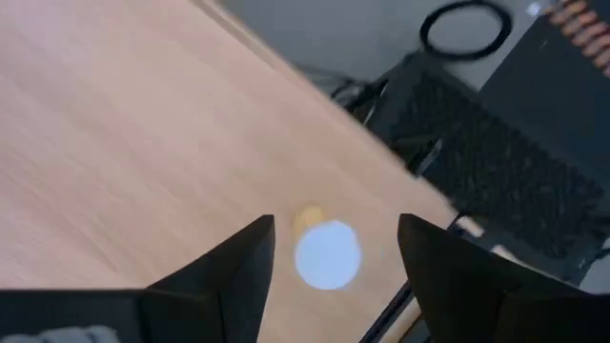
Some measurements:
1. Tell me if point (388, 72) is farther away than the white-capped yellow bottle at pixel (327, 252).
Yes
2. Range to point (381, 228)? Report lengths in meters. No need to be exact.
0.19 meters
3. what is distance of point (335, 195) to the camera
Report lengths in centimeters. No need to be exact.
18 centimeters
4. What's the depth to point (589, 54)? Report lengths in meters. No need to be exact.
1.24 meters
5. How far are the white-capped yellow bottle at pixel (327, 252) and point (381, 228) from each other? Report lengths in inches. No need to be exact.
3 inches
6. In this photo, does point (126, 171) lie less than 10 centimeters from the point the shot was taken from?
No
